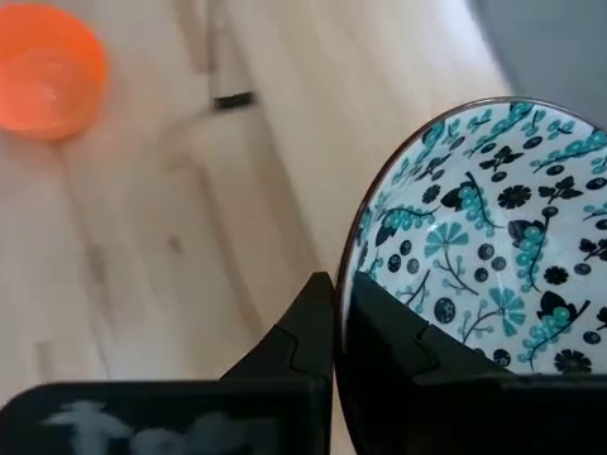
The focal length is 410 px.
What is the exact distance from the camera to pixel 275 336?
0.070m

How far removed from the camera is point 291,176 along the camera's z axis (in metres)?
0.419

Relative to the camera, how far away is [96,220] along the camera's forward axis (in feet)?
1.196

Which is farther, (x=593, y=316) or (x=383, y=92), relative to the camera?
(x=383, y=92)

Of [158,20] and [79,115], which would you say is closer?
[79,115]

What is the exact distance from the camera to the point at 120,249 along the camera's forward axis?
0.364 m

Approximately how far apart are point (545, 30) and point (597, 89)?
316 mm

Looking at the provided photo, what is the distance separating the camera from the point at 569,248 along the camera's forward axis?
0.159 metres

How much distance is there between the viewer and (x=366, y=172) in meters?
0.440

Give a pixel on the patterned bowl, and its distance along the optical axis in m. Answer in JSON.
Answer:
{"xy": [525, 240], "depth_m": 0.162}

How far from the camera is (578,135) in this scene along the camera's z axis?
0.466 feet

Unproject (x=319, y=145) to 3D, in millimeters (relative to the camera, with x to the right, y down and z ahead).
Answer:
(17, -87, 435)

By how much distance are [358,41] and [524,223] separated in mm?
385

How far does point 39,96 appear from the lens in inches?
14.84

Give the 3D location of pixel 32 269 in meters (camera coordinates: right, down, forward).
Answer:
(-0.227, 0.035, 0.343)

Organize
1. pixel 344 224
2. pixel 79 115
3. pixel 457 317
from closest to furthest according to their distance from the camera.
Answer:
1. pixel 457 317
2. pixel 79 115
3. pixel 344 224

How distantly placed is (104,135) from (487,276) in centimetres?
35.8

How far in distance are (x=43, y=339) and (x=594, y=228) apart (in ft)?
1.245
